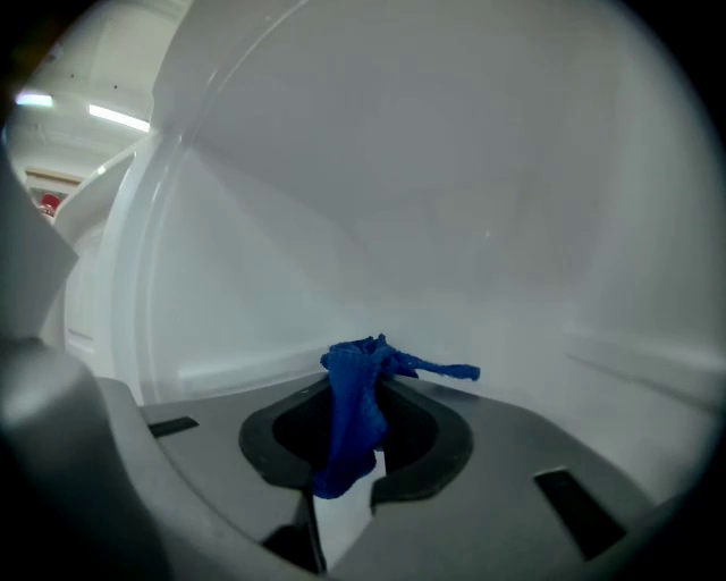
Prompt: I'd like the distance from the camera to the blue cloth @ (353, 415). Answer in centimeters. Reply in plain English.
Response: That's 8.1 centimeters.

Prompt: Tell me the distance from the viewpoint to pixel (353, 437). Answer in centimeters. Reply in plain English.
Response: I'd estimate 7.7 centimeters.

Prompt: How far are the blue cloth @ (353, 415) and pixel (335, 240) from each other (centimeters)? Reply in plain English.
Response: Estimated: 15.5 centimeters.

Prompt: I need to know if pixel (303, 390) is closer than 20 centimeters to the camera.
Response: Yes.

